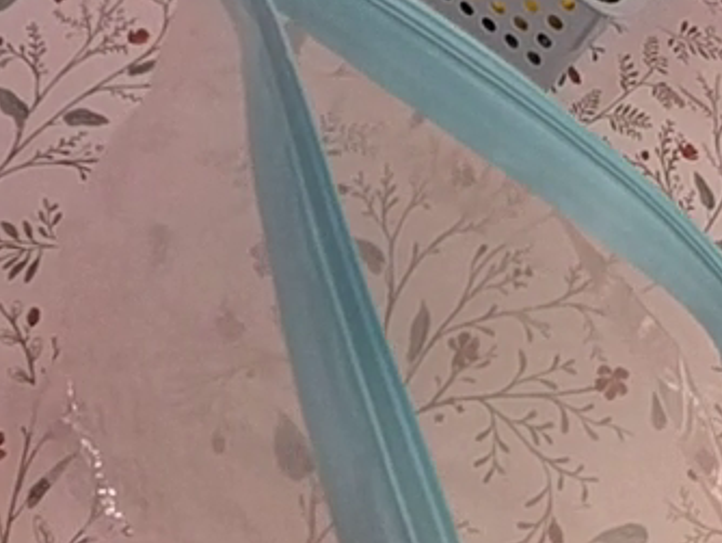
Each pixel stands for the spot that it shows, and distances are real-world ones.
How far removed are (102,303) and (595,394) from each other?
224mm

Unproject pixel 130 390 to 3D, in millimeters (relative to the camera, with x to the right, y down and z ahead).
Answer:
(-96, 48, 293)

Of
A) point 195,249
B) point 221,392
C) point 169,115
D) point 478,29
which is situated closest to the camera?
point 221,392

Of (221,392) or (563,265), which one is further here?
(563,265)

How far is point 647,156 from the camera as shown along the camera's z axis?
1.258ft

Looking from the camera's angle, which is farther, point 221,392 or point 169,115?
point 169,115

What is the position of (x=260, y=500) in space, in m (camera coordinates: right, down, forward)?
(-0.042, 0.091, 0.284)

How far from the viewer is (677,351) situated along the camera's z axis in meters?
0.337

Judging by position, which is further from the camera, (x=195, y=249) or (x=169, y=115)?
(x=169, y=115)

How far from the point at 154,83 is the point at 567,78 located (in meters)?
0.223

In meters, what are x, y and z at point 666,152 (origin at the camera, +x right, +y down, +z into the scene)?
(0.172, -0.069, 0.388)

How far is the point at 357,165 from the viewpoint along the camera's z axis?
349 mm

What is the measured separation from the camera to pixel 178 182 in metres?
0.329

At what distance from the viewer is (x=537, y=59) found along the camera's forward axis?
366mm

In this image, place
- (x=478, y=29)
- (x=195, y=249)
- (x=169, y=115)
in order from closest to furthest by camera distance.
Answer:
(x=195, y=249), (x=169, y=115), (x=478, y=29)

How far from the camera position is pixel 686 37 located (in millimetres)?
429

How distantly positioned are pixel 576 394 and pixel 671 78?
0.215 metres

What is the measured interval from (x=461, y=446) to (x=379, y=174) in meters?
0.132

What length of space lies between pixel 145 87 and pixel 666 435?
303 millimetres

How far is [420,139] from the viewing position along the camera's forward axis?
1.172 ft

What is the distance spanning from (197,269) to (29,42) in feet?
0.522

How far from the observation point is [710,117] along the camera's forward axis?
0.404 m

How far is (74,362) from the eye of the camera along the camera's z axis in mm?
294
